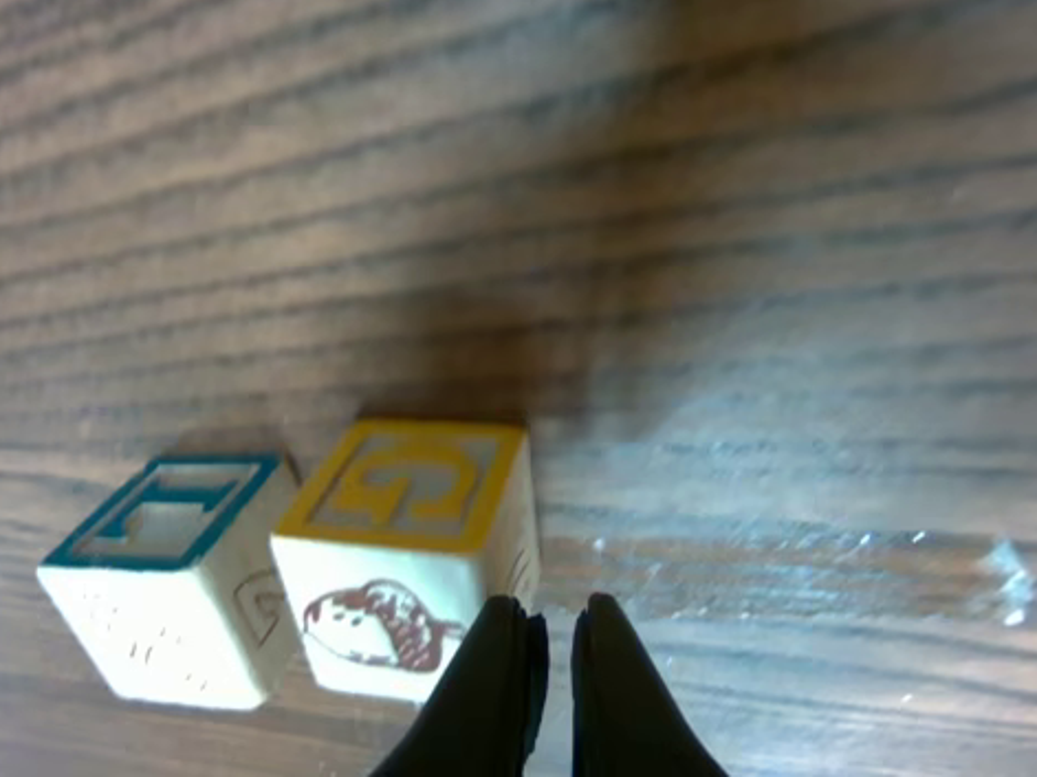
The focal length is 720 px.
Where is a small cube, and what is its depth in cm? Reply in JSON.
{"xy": [161, 582], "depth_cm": 10.5}
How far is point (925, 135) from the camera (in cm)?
8.2
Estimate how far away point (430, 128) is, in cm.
9.4
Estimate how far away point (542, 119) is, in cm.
9.0
